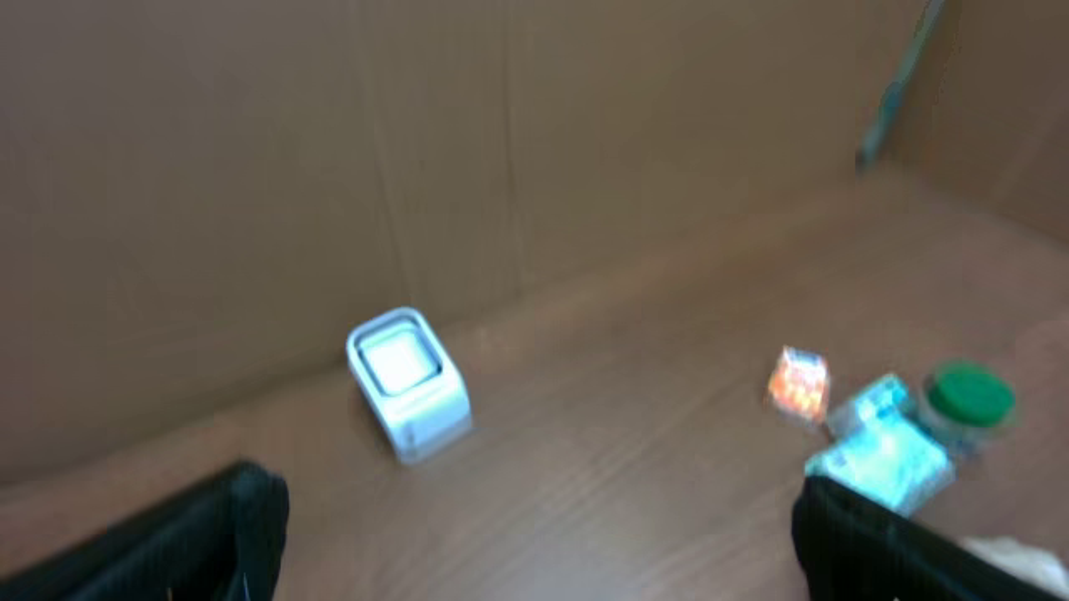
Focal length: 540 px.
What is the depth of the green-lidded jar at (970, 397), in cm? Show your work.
Real size: about 8.5 cm
Edges: (932, 436), (995, 373)
Size in the image = sqrt((995 - 932)^2 + (436 - 373)^2) = 89 px
Depth = focal length * real size / size in the image = 540 * 8.5 / 89 = 51.6 cm
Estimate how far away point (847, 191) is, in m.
0.917
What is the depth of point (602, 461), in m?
0.565
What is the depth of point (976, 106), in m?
0.827
